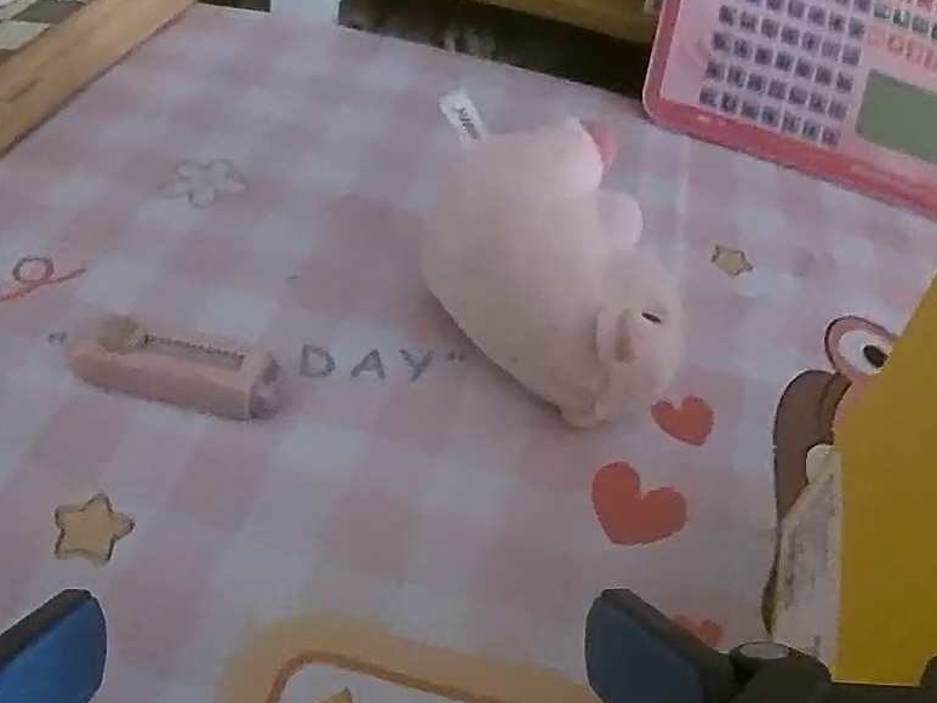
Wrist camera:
> Let me know the depth of the pink pig at (553, 297). No need to be exact.
~0.29 m.
> Let's figure out how wide the pink pig at (553, 297) is. No need to be exact.
~0.07 m.
> What is the true length of the pink pig at (553, 297), not its size in pixels? No need to be exact.
~0.11 m.
